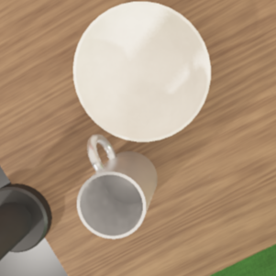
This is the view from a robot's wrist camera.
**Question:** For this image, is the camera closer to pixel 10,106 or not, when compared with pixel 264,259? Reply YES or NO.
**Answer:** YES

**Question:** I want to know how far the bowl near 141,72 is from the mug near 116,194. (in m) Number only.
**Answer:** 0.163

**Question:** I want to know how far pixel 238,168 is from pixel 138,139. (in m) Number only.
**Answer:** 0.135

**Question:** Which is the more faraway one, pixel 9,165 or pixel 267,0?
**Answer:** pixel 9,165

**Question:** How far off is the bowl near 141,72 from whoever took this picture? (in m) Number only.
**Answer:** 0.519

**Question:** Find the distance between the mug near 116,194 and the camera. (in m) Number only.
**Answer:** 0.549

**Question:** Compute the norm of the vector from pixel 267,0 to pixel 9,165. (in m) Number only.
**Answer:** 0.389

